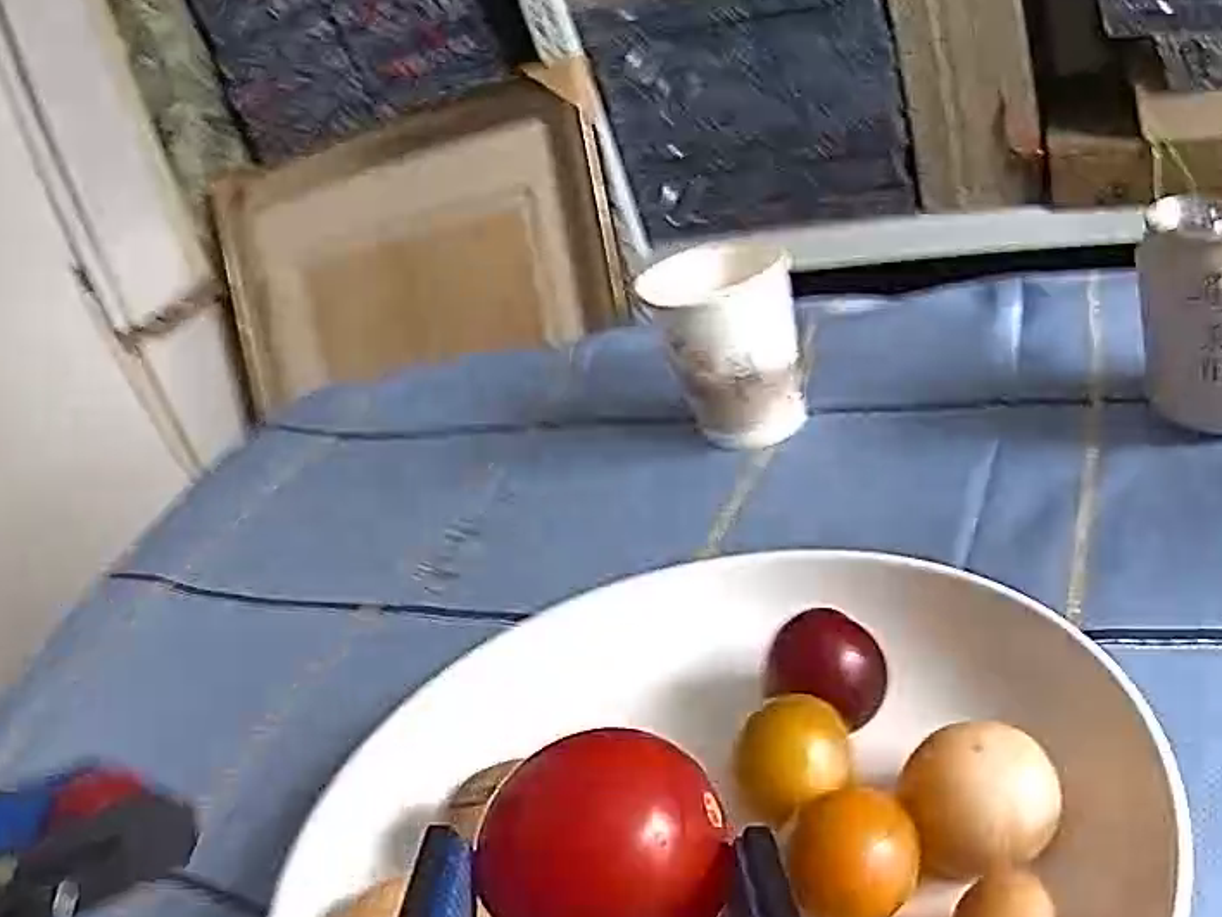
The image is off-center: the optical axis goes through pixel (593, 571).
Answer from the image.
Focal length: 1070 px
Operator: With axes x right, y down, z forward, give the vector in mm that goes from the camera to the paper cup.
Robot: 56, -122, 470
